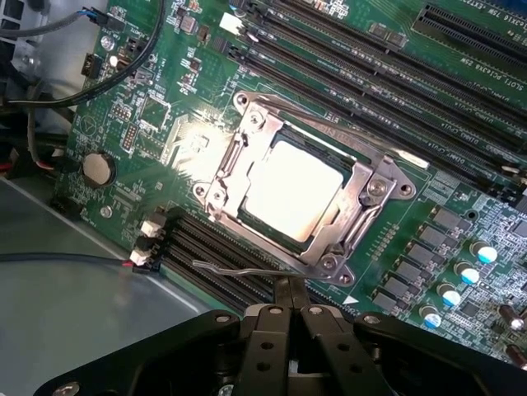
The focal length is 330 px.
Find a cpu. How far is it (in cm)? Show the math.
Pixel: (295, 190)
Opposite edges: (269, 225), (313, 156)
Apparent size = sqrt((313 - 269)^2 + (225 - 156)^2) = 82 px
Physical size ≈ 4.3 cm
Distance from the camera = focal length * physical size / apparent size = 330 * 4.3 / 82 = 17.3 cm
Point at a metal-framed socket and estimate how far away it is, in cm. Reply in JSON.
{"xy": [375, 186], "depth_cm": 15.5}
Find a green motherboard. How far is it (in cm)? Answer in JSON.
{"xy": [461, 239], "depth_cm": 15.5}
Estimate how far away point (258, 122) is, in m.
0.164
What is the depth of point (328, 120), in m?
0.159
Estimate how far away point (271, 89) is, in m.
0.165
